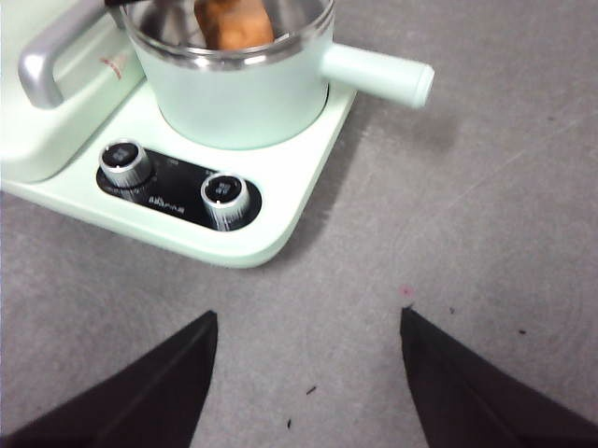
[INFO] Euclidean the steamer at <243, 92>–the potato at <234, 22>: 5.6 cm.
[INFO] the steamer at <243, 92> depth from viewpoint: 29.8 cm.
[INFO] measured depth of the potato at <234, 22>: 30.9 cm.
